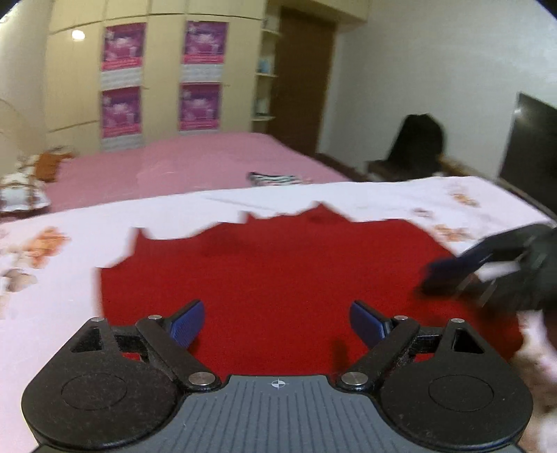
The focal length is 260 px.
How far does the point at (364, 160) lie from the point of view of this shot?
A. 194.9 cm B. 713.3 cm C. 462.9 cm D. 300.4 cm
D
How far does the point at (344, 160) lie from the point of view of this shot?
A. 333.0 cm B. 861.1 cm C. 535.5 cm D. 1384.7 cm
A
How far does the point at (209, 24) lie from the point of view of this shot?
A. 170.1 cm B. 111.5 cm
A
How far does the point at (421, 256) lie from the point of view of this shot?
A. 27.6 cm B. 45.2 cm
A
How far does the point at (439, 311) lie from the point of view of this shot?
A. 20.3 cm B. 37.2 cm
A
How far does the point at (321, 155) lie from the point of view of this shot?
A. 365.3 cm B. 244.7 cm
A
